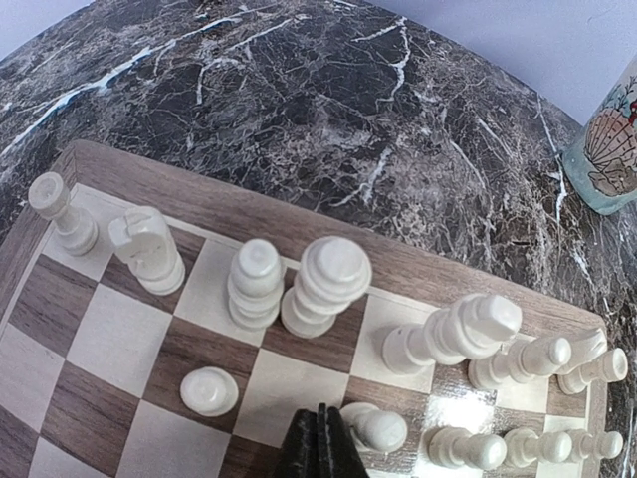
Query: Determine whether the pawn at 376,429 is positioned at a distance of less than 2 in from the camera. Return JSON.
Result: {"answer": false}
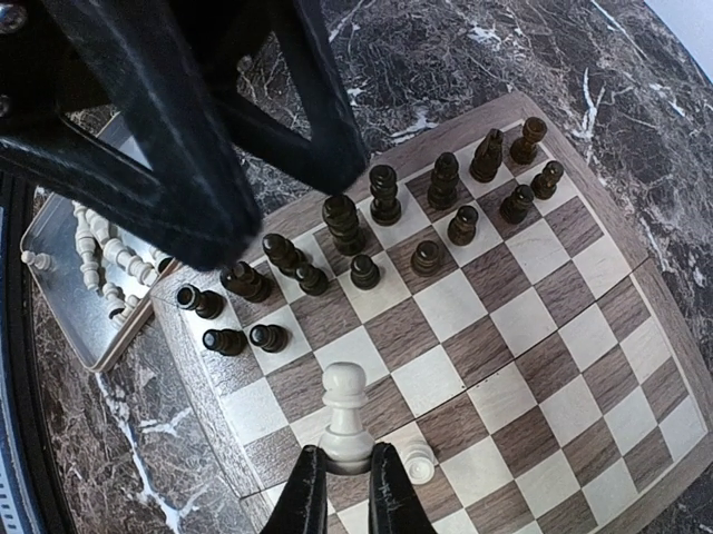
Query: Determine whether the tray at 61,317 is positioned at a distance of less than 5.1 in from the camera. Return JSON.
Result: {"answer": false}
